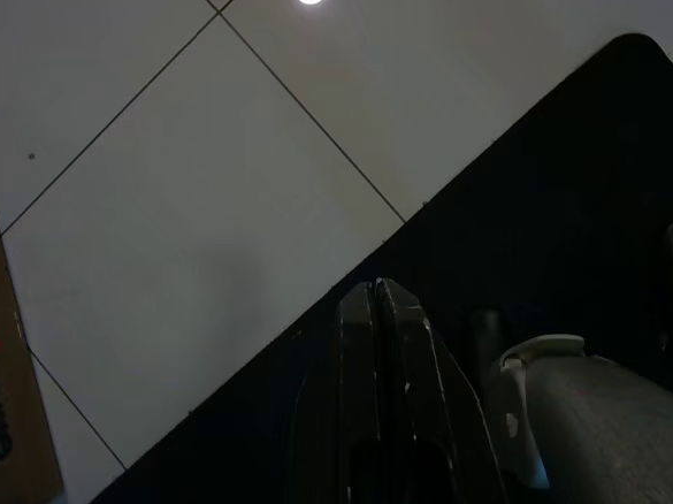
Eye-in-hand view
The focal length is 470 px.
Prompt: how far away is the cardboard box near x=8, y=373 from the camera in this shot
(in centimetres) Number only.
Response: 72.1

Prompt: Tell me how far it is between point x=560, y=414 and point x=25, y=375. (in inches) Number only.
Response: 31.9

